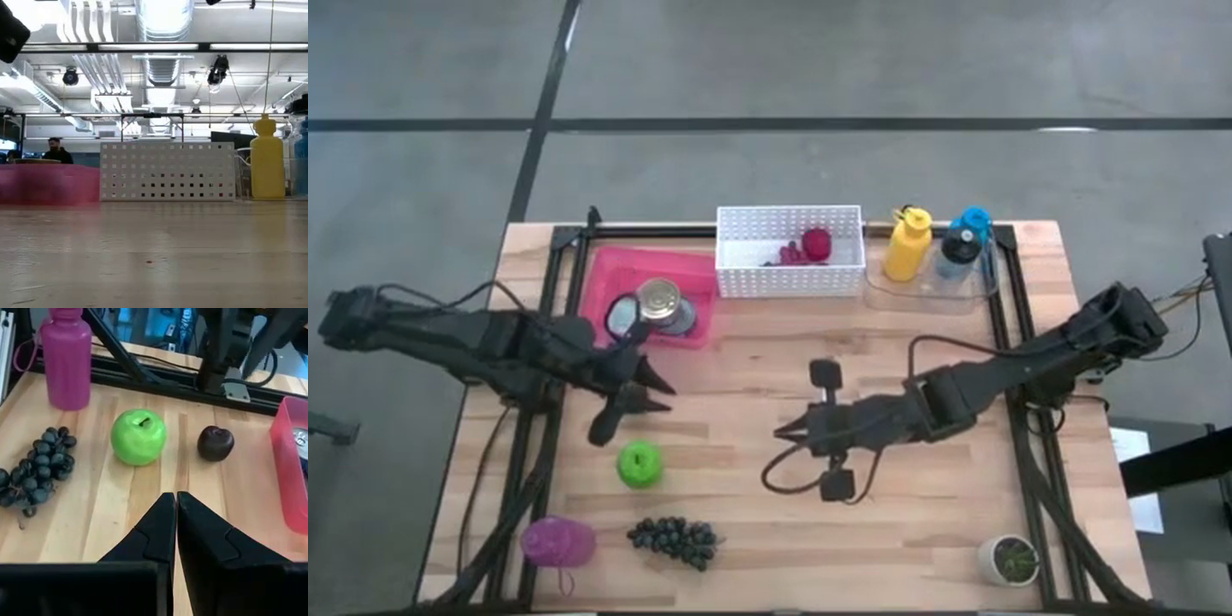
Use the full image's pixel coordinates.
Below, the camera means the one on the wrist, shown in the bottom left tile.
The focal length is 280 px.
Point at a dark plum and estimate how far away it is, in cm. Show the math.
Location: (215, 443)
Endpoints: (198, 439), (232, 449)
Span in pixels = √((232 - 198)² + (449 - 439)²) = 35 px
True span ≈ 5.5 cm
Depth = focal length · true span / span in pixels = 280 · 5.5 / 35 = 44.0 cm
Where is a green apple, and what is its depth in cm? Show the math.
Location: (137, 436)
Endpoints: (138, 409), (138, 466)
Span in pixels = 466 - 409 = 57 px
True span ≈ 8.0 cm
Depth = focal length · true span / span in pixels = 280 · 8.0 / 57 = 39.3 cm
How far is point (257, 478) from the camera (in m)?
0.455
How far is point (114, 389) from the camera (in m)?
0.541
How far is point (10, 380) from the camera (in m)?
0.490
